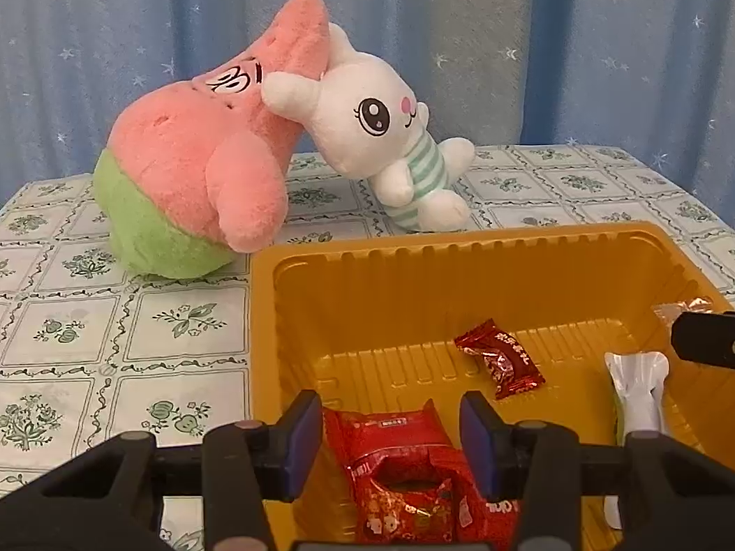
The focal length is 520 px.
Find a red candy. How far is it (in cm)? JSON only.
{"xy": [510, 364], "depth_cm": 29.6}
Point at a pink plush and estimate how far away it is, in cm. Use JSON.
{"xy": [199, 144], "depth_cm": 32.0}
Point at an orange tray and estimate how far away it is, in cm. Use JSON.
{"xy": [359, 323], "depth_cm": 30.8}
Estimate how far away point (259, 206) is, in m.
0.304
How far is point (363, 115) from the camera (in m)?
0.365
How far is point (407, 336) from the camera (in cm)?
31.9
